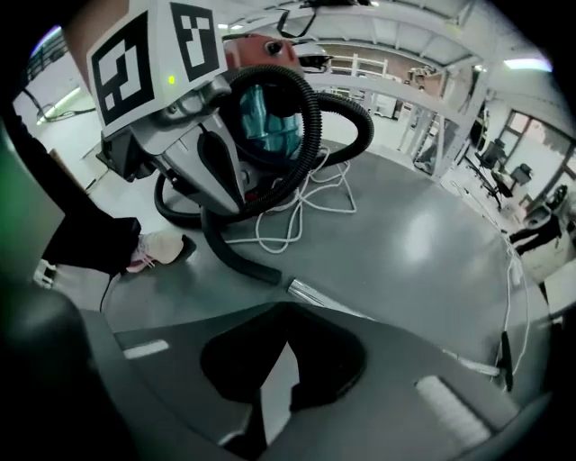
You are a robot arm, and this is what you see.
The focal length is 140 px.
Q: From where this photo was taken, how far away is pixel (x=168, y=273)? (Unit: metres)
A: Estimated at 0.292 metres.
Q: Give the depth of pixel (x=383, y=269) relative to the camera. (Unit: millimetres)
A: Roughly 278 millimetres from the viewpoint.
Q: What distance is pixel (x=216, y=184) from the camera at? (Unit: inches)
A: Estimated at 4.7 inches.
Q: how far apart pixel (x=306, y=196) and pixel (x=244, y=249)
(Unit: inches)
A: approx 9.2 inches
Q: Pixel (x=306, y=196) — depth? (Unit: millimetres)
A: About 399 millimetres.
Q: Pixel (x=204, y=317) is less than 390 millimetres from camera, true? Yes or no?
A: Yes
